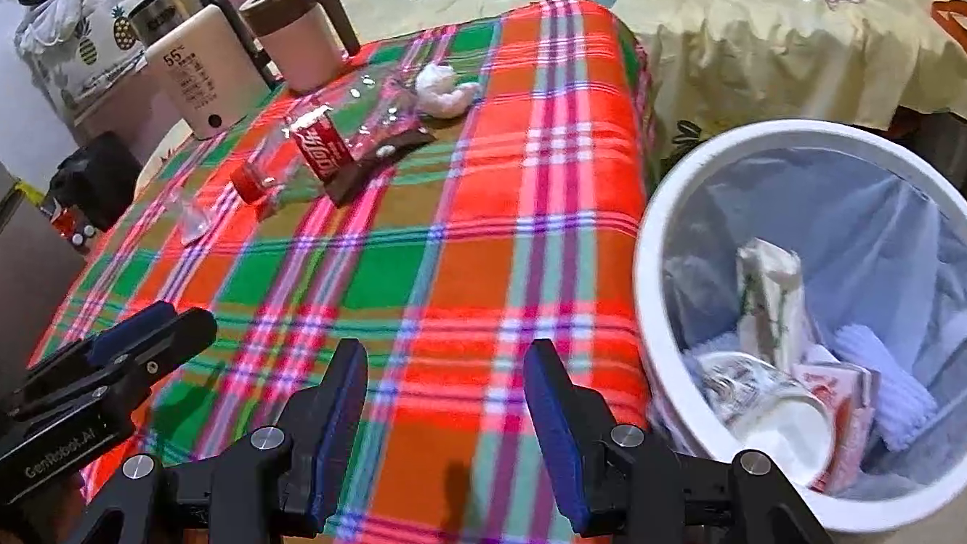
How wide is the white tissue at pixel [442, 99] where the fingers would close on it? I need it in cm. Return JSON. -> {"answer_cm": 4.5}
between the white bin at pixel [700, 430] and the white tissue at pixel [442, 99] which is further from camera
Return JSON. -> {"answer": "white tissue"}
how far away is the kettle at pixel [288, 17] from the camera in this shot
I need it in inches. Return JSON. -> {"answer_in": 17.0}
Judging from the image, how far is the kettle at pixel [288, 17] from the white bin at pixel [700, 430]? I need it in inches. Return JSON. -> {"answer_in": 20.0}
